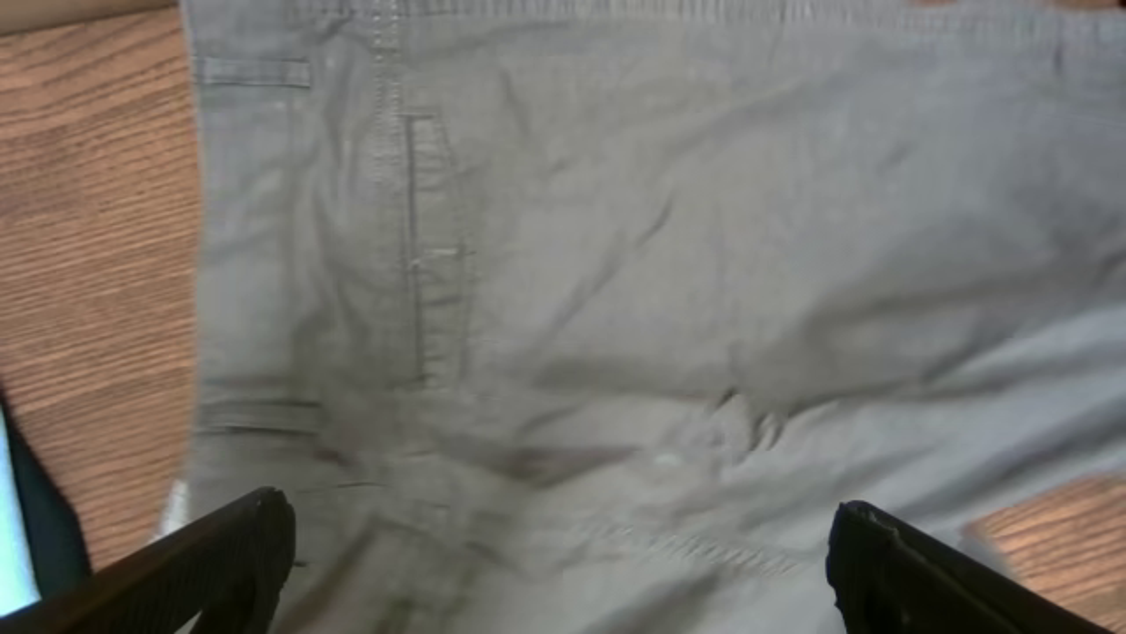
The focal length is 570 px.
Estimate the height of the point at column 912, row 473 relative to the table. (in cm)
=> roughly 0.0 cm
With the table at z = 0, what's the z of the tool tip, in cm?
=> roughly 19.1 cm
